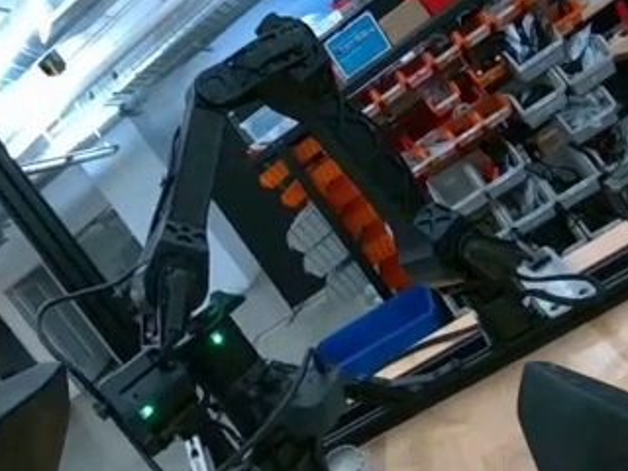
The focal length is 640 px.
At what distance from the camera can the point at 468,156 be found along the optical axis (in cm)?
230.7

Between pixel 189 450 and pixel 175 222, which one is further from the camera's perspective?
pixel 189 450

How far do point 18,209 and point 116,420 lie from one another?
320mm

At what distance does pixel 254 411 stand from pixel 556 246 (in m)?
1.948

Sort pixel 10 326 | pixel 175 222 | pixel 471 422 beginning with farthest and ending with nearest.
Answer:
pixel 10 326 > pixel 471 422 > pixel 175 222

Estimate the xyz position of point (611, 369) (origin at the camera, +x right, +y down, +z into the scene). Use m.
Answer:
(0.250, 0.116, 0.569)

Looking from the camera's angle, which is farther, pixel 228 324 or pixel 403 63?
pixel 403 63

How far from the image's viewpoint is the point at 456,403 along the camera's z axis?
0.671 m

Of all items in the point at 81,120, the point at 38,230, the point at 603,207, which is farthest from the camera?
the point at 81,120

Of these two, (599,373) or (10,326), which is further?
(10,326)

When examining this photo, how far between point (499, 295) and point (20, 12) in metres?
4.165

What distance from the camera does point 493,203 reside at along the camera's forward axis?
7.491 ft

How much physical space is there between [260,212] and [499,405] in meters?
4.130

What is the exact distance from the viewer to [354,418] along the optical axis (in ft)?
2.408

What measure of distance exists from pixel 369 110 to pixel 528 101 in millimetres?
522

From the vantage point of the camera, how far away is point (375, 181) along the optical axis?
2.117 ft

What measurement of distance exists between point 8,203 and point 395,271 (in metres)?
2.338

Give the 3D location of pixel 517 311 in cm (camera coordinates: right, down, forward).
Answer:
(20.3, 7.8, 67.4)

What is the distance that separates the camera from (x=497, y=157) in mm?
2309

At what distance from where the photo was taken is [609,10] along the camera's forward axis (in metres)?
2.491

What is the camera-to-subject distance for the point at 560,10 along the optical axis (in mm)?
2211

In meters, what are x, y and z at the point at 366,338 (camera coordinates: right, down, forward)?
(0.207, 0.432, 2.670)

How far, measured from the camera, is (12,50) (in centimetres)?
396.3
